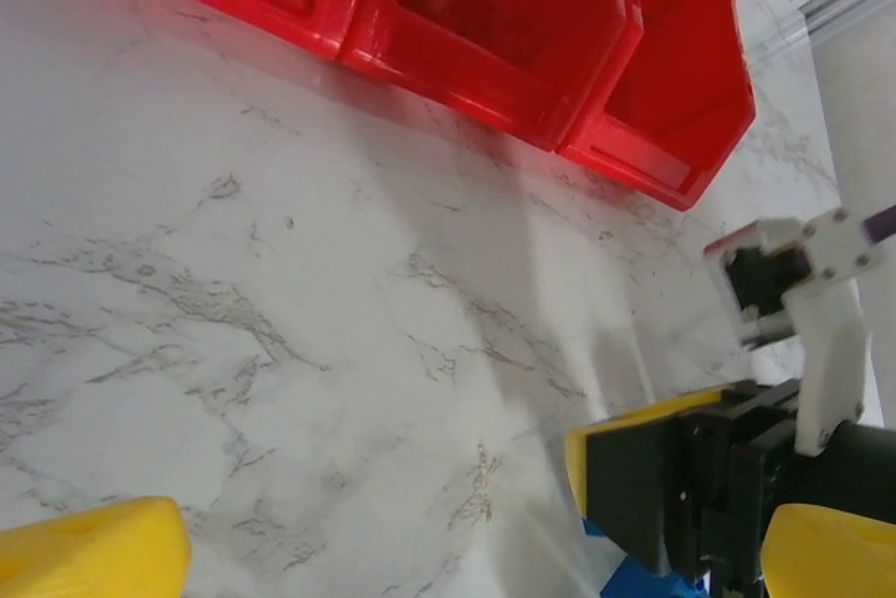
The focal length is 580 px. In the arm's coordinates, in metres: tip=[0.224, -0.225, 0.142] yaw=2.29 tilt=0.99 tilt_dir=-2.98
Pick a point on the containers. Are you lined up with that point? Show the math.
Containers: pixel (559, 81)
Going straight down, the gripper lands at: (231, 519)
Gap right in the picture ≈ 0.118 m
Gap up in the picture ≈ 0.209 m
Picture right, in the arm's axes = (cos(yaw), sin(yaw)) = (cos(2.29), sin(2.29)) = (-0.659, 0.752)
Picture up, in the arm's axes = (-sin(yaw), cos(yaw)) = (-0.752, -0.659)
Move = gap right × picture right + gap up × picture up = 0.118 × (-0.659, 0.752) + 0.209 × (-0.752, -0.659) = (-0.235, -0.049) m
New position = tip + move = (0.224, -0.225) + (-0.235, -0.049) = (-0.011, -0.274) m
Distance to move = √((-0.235)² + (-0.049)²) = 0.240 m
Lined up (within 0.02 m)? 0.240 ≥ 0.02, so no
